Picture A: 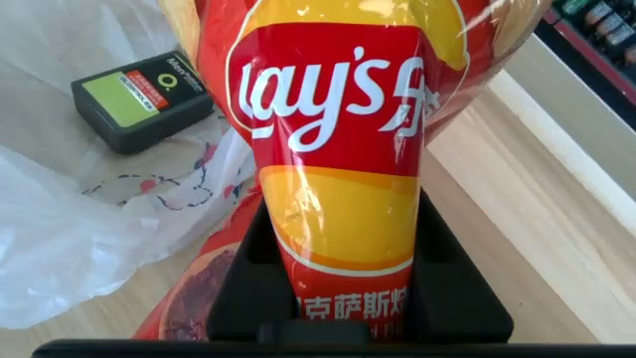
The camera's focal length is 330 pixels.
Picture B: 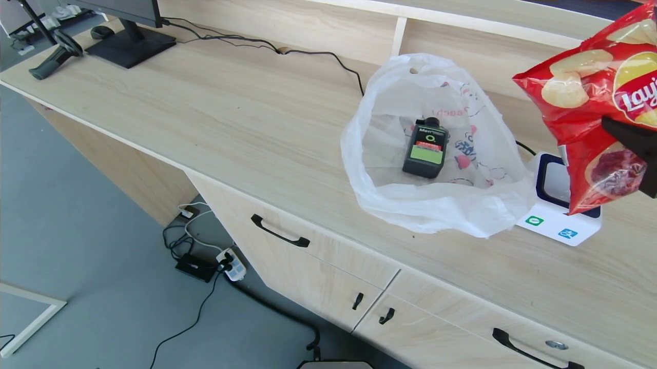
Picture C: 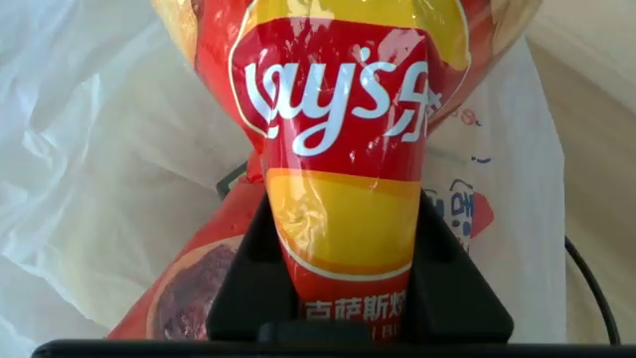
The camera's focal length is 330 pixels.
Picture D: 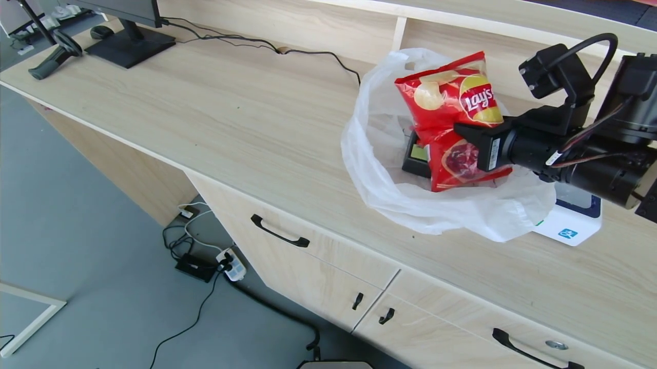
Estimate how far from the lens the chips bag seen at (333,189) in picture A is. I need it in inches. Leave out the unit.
2.6
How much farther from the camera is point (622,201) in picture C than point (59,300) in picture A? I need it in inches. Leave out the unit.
5.5
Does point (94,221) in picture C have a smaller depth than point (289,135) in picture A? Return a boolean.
false
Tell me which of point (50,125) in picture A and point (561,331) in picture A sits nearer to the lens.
point (50,125) in picture A
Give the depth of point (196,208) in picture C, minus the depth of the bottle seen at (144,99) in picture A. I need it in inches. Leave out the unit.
-2.1
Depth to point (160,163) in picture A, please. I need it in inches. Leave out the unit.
11.2
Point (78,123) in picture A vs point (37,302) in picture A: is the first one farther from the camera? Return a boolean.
true
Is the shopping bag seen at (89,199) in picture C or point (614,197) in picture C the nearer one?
shopping bag seen at (89,199) in picture C
